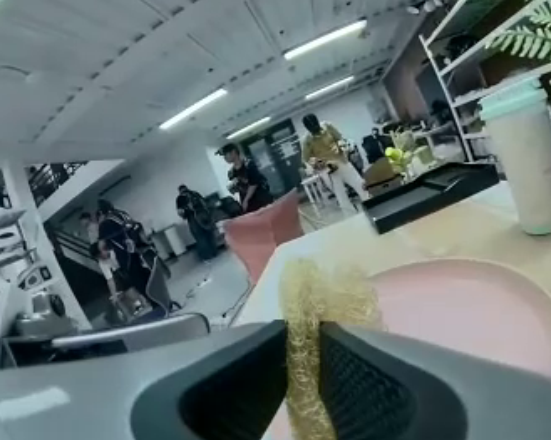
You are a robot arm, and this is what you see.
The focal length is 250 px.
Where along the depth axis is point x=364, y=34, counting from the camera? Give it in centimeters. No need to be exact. 311 centimeters.
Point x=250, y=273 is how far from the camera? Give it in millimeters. 2031 millimeters.
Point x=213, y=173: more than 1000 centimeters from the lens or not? No.
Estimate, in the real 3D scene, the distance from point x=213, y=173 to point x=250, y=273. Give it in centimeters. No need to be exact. 332 centimeters.
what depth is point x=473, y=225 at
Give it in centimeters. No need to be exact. 34 centimeters.
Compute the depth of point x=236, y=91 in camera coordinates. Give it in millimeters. 3976 millimeters.
